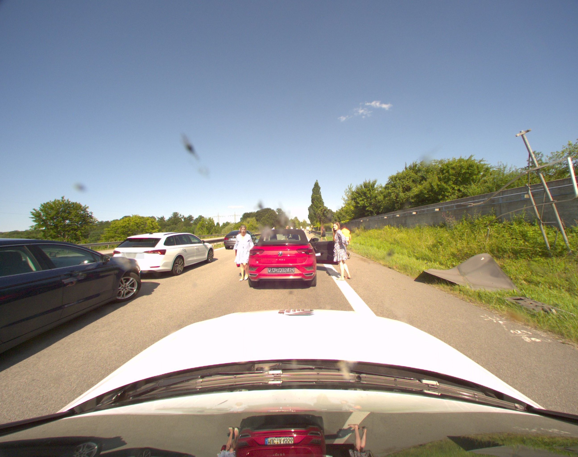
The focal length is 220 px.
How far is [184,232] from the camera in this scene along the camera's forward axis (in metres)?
8.51

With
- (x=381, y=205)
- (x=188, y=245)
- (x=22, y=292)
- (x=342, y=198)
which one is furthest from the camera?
(x=342, y=198)

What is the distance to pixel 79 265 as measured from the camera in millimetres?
3622

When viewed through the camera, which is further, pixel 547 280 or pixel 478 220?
pixel 478 220

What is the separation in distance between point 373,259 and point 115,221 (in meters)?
45.7

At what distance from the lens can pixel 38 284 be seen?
9.33 ft

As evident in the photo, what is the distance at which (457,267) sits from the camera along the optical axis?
7.60m

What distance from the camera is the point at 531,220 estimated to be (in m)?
7.73

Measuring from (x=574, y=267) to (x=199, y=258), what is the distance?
11.4m

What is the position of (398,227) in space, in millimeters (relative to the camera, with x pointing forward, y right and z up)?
(18369, 8922, 21)

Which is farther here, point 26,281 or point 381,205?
point 381,205

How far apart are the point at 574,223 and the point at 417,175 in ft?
43.8

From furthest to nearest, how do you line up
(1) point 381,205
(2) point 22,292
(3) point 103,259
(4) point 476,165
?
(1) point 381,205
(4) point 476,165
(3) point 103,259
(2) point 22,292

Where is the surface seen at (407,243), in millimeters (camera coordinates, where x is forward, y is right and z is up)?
(12688, 6745, -919)

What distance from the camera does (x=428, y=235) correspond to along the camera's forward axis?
12148 millimetres

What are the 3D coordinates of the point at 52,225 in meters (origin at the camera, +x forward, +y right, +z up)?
(28.93, -32.19, 0.30)

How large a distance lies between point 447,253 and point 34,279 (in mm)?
11944

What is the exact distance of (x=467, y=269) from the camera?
713 cm

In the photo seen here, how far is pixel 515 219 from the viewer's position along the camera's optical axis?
8257mm

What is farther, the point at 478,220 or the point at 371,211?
the point at 371,211

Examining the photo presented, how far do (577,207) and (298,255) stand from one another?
877 centimetres

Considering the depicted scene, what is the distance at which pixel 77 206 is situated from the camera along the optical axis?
29.3m

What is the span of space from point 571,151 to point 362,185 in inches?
820
